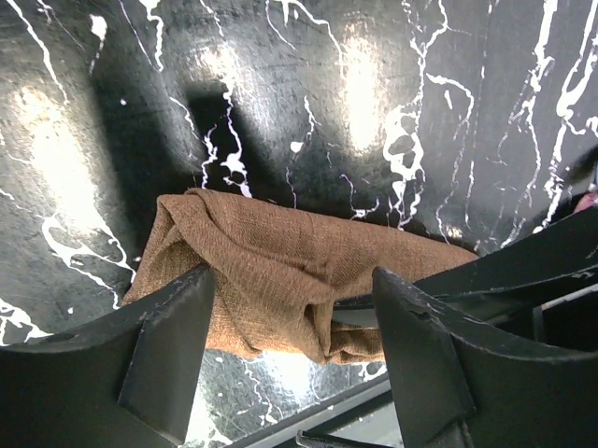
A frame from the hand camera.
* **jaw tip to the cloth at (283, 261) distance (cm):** 1.2
